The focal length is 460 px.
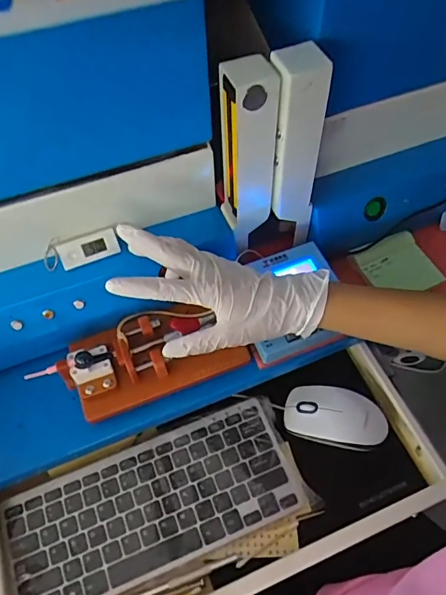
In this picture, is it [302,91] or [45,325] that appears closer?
[302,91]

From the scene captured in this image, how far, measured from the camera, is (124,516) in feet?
1.462

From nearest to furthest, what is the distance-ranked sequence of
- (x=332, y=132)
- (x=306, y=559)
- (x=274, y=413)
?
(x=306, y=559) → (x=332, y=132) → (x=274, y=413)

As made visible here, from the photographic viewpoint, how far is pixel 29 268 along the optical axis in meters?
0.441

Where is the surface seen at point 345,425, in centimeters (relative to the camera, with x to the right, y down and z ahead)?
(12.3, 12.9, 46.2)

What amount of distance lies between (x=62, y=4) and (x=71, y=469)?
40.9 cm

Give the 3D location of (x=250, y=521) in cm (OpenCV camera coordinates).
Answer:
(2.6, 21.8, 44.5)

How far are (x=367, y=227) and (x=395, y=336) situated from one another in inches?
5.55

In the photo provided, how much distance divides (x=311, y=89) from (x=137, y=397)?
30.5cm

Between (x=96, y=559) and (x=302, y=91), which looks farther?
(x=96, y=559)

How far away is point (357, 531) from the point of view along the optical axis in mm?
410

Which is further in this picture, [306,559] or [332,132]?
[332,132]

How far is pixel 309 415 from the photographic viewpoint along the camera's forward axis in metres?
0.477

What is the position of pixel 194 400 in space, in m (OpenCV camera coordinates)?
(-0.029, 0.103, 0.459)

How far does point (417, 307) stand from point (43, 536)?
16.18 inches

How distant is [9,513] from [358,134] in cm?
50.9

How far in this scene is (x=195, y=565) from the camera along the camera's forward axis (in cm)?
42.8

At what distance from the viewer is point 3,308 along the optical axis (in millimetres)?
419

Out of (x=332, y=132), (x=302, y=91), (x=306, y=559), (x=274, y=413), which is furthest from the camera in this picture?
(x=274, y=413)

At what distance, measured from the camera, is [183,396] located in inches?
17.94

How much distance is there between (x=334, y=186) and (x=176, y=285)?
215mm

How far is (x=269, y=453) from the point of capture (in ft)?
1.549

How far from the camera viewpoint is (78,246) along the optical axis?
432mm
